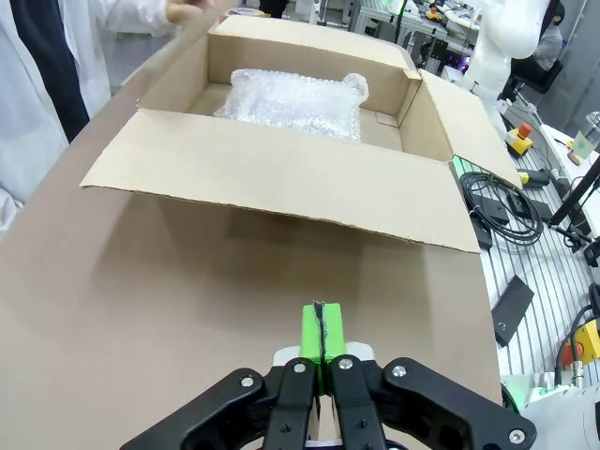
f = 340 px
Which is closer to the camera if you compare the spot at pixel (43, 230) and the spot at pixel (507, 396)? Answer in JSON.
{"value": "spot at pixel (43, 230)"}
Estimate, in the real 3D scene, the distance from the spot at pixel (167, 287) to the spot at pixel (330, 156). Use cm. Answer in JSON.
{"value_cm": 20.2}
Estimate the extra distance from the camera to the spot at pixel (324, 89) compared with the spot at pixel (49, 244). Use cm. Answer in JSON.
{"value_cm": 14.5}
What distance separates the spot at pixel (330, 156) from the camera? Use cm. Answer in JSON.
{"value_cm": 30.9}
